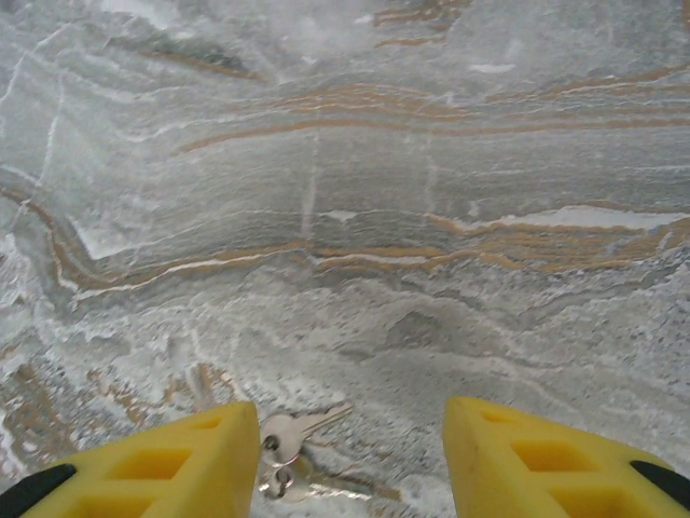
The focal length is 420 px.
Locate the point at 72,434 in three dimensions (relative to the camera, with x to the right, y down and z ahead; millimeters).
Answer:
(-90, 58, 137)

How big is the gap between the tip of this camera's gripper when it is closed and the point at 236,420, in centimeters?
2.6

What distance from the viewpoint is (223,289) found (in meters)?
0.139

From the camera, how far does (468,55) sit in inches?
5.57

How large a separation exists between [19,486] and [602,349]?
0.439 ft

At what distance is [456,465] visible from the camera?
8.6 cm

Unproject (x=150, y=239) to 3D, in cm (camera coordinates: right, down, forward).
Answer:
(-6.9, -0.7, 14.7)

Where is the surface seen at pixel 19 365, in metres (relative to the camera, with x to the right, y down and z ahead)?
(-0.114, 0.037, 0.145)

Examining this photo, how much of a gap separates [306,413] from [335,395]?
0.011 metres

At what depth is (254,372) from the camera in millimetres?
132

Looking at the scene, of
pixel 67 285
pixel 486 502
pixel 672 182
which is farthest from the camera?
pixel 67 285

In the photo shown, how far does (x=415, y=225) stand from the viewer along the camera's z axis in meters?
0.134

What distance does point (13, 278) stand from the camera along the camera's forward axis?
0.152 meters

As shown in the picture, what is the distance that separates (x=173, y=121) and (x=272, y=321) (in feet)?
0.273

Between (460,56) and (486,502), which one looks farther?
(460,56)

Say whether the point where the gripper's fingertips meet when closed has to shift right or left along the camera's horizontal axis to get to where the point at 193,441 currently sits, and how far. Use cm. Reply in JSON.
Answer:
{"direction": "left", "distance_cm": 2.7}

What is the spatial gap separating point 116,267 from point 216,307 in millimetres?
41

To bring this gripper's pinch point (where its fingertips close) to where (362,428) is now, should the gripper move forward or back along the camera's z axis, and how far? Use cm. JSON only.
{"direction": "forward", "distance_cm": 3.1}

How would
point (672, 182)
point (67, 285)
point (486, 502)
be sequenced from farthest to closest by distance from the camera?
point (67, 285), point (672, 182), point (486, 502)

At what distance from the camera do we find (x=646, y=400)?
115 millimetres

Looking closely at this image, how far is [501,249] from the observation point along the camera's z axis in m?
0.128

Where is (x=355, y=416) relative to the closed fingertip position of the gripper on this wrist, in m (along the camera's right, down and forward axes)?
(0.001, 0.011, 0.032)

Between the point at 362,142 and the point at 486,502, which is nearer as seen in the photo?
the point at 486,502

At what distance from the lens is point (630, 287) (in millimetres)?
121

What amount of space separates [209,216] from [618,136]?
134 millimetres

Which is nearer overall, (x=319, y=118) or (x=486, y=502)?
(x=486, y=502)
